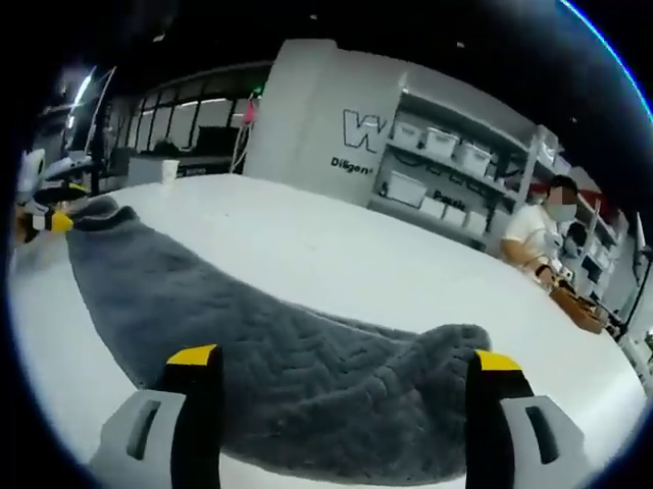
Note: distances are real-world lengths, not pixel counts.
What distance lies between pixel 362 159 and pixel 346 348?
252.4 cm

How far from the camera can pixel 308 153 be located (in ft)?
8.00

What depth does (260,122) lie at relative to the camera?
2.21 m

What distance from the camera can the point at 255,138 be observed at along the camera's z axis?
7.512 feet

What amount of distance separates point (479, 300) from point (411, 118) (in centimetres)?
243.7

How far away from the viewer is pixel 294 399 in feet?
0.41

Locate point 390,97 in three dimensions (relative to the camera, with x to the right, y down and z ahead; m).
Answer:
(0.622, -1.888, 2.049)

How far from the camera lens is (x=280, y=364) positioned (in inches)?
5.99

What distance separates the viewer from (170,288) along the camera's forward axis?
0.590ft

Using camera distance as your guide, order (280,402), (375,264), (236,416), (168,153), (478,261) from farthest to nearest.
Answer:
(168,153) > (478,261) > (375,264) > (280,402) > (236,416)

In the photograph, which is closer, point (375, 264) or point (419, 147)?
point (375, 264)

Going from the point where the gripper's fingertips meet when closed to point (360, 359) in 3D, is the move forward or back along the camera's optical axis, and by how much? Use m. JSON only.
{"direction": "forward", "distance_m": 0.052}

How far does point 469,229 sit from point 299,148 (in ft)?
7.08

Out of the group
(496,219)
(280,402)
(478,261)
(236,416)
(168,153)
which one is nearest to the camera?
(236,416)

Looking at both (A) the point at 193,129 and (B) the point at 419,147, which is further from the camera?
(A) the point at 193,129

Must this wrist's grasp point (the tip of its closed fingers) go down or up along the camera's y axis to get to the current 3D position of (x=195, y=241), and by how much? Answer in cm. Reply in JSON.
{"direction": "up", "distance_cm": 7.5}

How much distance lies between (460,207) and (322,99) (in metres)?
2.16

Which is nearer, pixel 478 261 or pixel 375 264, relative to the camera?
pixel 375 264

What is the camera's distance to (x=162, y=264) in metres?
0.21

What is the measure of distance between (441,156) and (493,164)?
1106mm

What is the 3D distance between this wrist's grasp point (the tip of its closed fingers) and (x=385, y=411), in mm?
68

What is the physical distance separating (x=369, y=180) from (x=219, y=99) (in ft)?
10.39

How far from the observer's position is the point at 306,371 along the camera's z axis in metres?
0.15

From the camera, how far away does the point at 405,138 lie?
1805 mm

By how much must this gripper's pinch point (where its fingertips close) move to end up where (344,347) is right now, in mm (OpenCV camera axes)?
(-6, 32, 60)

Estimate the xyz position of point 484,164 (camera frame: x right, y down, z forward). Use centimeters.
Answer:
(137.8, -84.9, 158.3)

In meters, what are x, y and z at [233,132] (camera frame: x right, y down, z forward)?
(-1.601, -1.843, 2.629)
